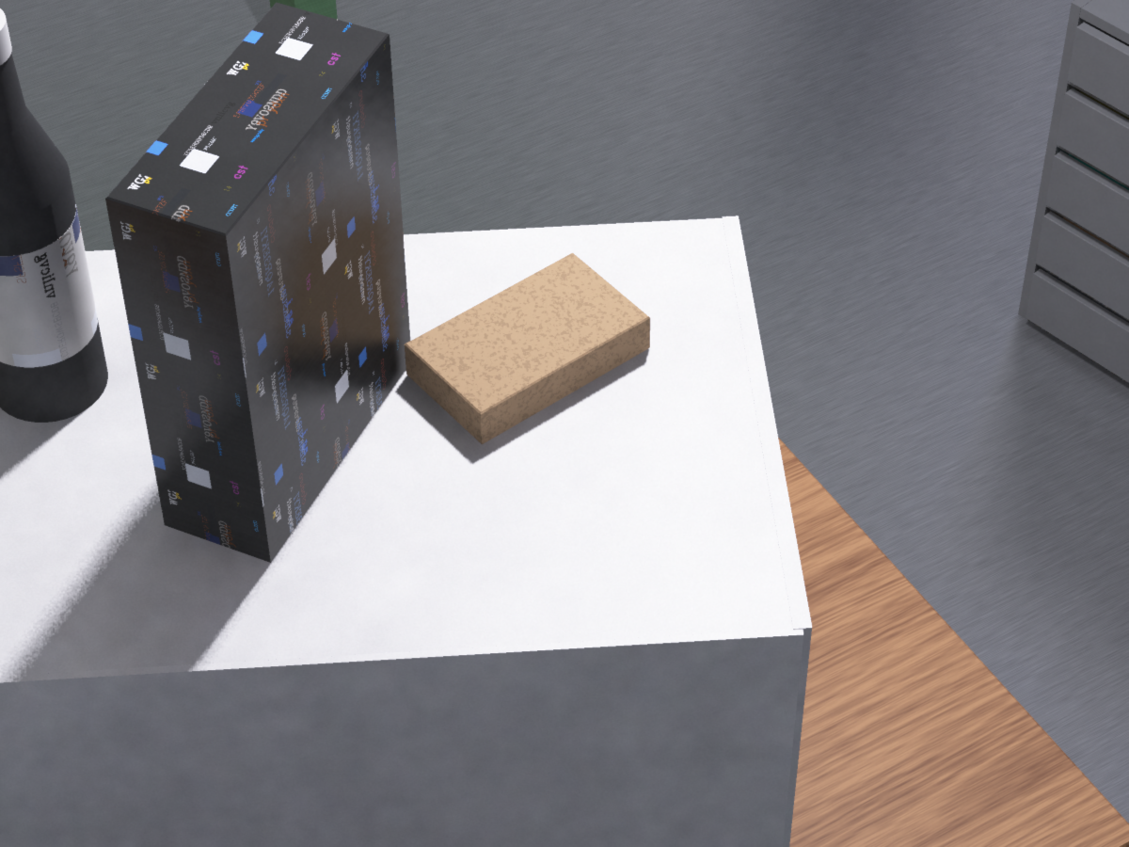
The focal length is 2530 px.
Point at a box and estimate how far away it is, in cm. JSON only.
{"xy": [527, 347], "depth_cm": 129.4}
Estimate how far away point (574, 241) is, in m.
1.385
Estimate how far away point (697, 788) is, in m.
1.277
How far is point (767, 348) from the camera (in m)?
2.937
